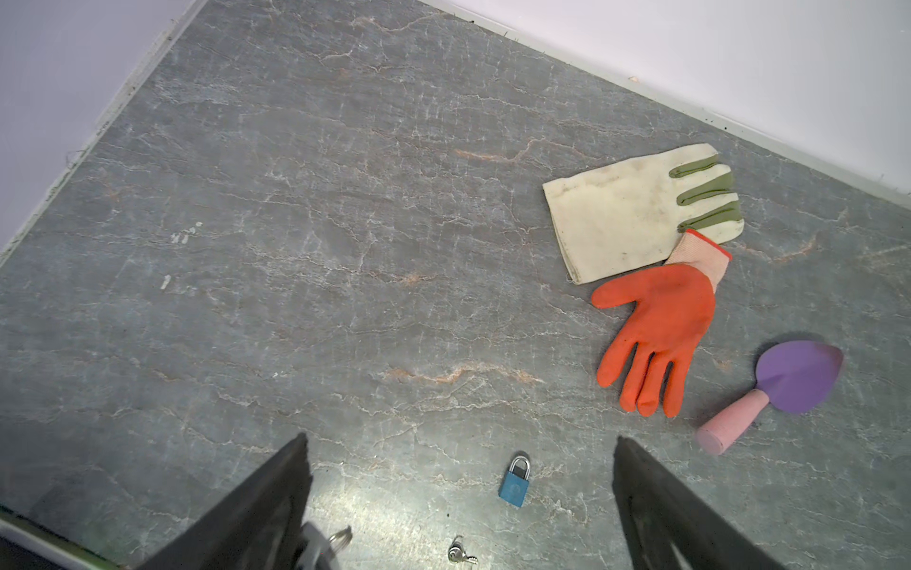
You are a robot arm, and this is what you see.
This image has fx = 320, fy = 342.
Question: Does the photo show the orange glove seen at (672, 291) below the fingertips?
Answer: No

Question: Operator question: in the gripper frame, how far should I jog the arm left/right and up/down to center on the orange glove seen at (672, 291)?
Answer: 24.9 cm right and 9.7 cm down

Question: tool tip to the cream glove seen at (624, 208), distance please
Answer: About 39.5 cm

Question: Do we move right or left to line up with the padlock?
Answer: Right

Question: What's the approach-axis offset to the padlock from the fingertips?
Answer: About 13.6 cm

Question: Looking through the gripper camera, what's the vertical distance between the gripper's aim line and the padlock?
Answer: 23.9 cm down

